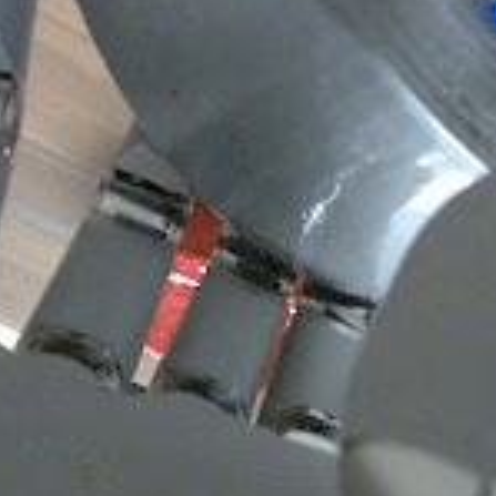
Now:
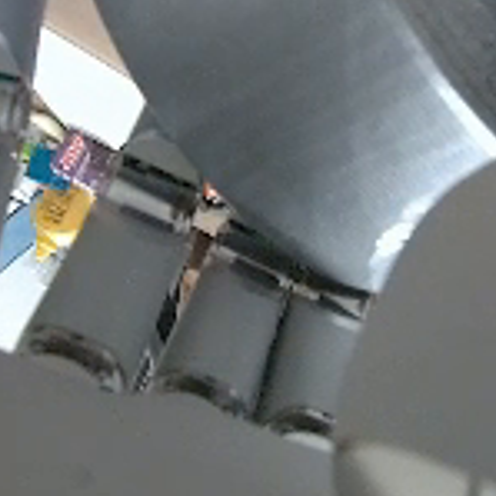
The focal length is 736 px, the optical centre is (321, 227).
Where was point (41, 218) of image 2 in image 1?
out of view
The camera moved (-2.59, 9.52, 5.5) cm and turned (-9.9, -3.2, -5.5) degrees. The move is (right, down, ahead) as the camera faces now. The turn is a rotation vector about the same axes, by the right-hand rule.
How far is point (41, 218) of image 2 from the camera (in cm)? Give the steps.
Same point in image 1: out of view, so can't triangulate
Depth ~ 131.5 cm
